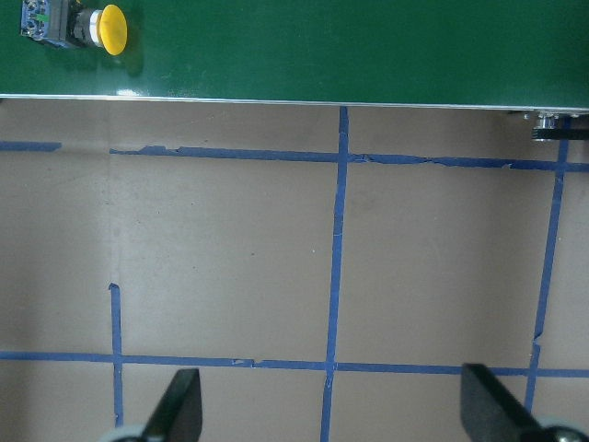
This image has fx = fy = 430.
the yellow button vertical displacement from end effector boresight, wrist camera	20.1 centimeters up
camera depth of the yellow button	35.9 centimeters
sideways move to the yellow button	16.6 centimeters to the left
